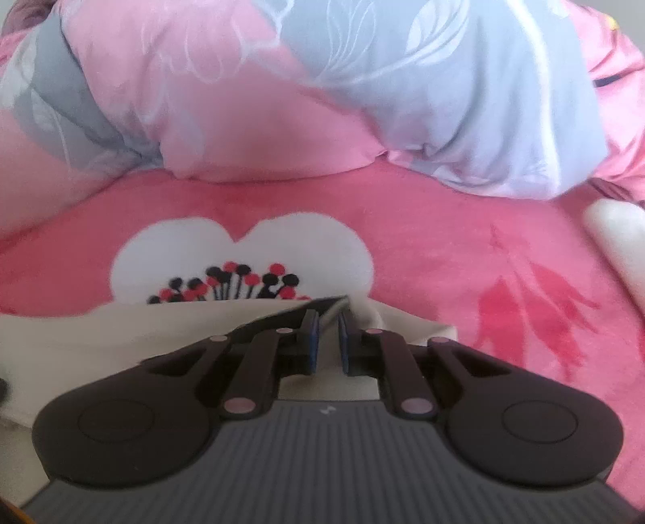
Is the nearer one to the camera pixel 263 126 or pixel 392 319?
pixel 392 319

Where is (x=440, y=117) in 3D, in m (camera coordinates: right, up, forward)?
(0.081, 0.097, 0.194)

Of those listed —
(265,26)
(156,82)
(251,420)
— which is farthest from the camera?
(156,82)

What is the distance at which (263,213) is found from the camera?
0.24 metres

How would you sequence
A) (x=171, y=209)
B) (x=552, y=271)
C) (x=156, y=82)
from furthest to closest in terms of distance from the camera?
(x=171, y=209) → (x=552, y=271) → (x=156, y=82)

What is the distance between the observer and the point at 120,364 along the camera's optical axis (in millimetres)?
111

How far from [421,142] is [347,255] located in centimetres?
11.4

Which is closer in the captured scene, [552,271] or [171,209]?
[552,271]

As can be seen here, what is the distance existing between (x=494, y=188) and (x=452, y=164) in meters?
0.05

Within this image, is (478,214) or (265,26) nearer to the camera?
(265,26)

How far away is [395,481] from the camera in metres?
0.04

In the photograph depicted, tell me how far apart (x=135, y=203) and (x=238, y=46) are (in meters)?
0.19

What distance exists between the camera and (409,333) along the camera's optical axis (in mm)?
140

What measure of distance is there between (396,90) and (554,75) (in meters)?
0.13

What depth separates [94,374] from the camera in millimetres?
106

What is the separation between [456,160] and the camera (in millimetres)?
233

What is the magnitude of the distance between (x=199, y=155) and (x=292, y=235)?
107mm

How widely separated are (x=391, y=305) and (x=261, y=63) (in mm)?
171

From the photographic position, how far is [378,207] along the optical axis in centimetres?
24.9

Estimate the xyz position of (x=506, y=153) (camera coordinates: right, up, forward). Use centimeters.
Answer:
(14.5, 7.9, 20.7)

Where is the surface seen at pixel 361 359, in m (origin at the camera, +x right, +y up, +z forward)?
(0.010, -0.034, 0.089)

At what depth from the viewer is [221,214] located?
0.795 ft

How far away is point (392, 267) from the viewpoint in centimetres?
20.4
